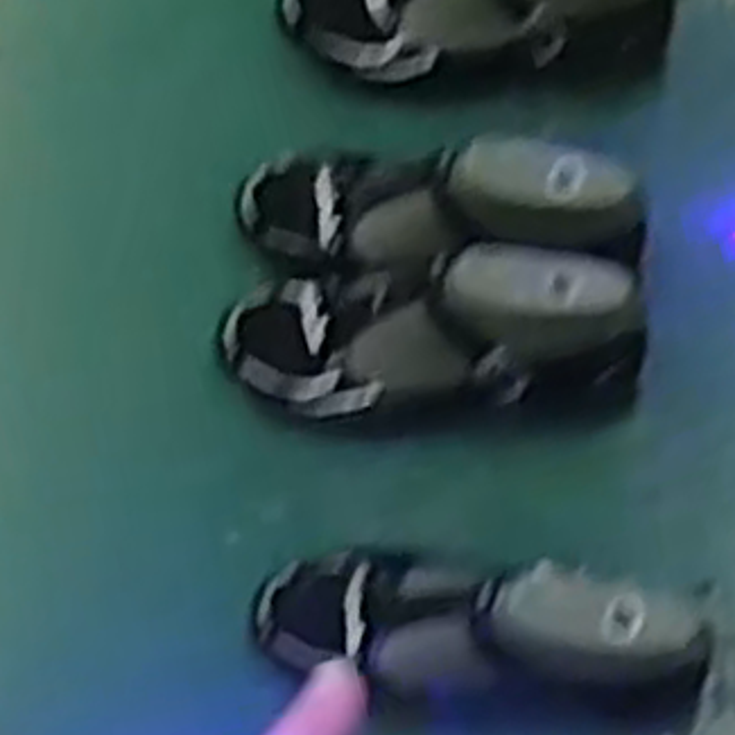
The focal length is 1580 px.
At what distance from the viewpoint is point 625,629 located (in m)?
0.66

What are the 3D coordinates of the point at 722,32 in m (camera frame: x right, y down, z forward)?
(0.198, -0.186, 0.892)

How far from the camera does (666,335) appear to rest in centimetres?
83.5

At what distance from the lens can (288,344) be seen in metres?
0.79

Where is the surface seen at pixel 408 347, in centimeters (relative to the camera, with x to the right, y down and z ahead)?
(2.0, -1.0, 76.5)

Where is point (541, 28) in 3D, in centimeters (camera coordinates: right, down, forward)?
(9.2, -17.8, 85.1)

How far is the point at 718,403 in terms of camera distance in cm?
80.9

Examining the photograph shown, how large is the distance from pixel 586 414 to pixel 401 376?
113 mm

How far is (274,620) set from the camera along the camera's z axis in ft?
2.43

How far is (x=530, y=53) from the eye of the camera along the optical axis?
2.841ft

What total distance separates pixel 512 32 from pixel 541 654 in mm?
355

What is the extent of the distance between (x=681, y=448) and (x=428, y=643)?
7.42 inches

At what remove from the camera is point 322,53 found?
89.5 cm

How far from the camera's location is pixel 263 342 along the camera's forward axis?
2.630 feet

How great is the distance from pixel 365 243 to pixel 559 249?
0.352ft

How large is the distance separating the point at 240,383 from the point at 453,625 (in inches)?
7.62

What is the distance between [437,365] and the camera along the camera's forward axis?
2.508 ft
